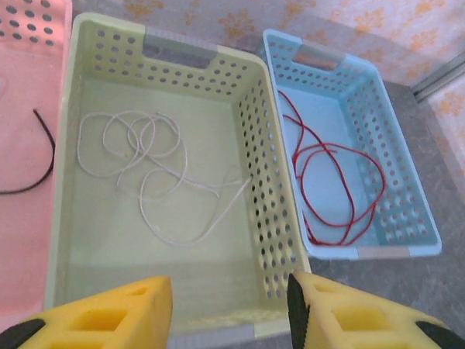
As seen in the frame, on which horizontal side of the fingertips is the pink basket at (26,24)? left
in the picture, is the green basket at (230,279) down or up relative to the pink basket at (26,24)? down
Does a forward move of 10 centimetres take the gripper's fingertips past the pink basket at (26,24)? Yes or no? No.
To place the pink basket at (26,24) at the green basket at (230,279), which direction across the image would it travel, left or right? right
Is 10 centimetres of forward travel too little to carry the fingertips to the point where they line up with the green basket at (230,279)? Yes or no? Yes.
